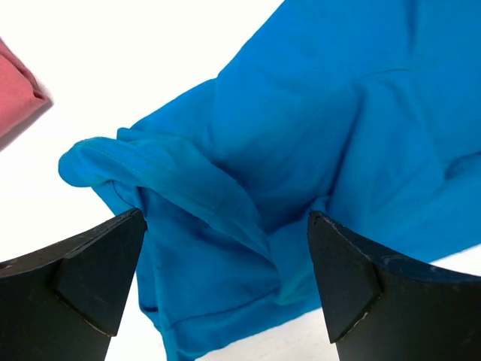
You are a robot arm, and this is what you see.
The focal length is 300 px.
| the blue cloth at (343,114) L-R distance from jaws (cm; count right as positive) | 7.8 |
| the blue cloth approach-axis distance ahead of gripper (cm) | 8.1 |
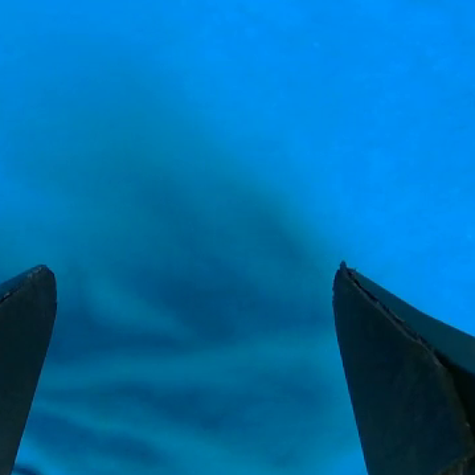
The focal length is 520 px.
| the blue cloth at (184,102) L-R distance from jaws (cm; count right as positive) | -0.5 |
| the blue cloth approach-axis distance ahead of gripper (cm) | 6.2 |
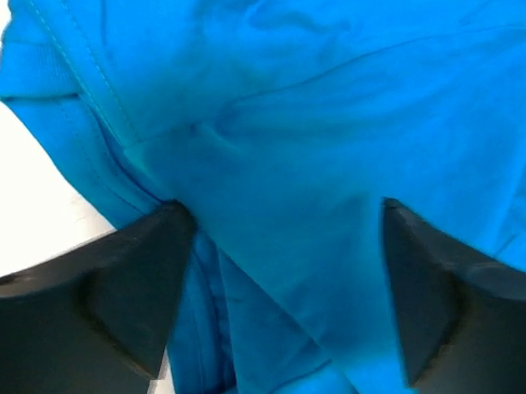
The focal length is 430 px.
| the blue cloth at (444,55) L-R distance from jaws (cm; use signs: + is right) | 6.3 |
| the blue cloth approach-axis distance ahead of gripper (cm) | 6.0 |
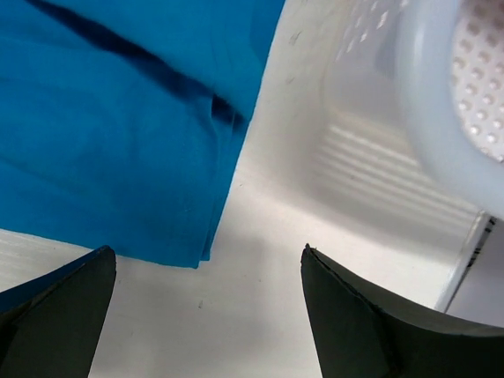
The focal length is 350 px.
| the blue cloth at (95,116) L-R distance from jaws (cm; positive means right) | -5.2 |
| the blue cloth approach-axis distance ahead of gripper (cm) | 5.3 |
